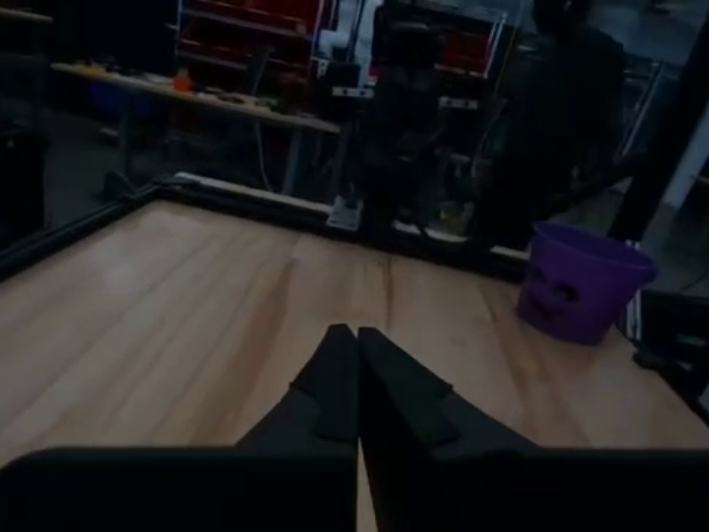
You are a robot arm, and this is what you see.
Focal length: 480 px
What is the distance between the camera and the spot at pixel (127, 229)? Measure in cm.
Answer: 62.3
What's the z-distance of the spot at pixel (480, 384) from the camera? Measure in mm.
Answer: 480
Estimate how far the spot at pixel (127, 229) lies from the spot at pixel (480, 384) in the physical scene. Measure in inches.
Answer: 19.0
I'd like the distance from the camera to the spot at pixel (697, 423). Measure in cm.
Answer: 51.1
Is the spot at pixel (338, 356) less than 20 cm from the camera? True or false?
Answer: True.
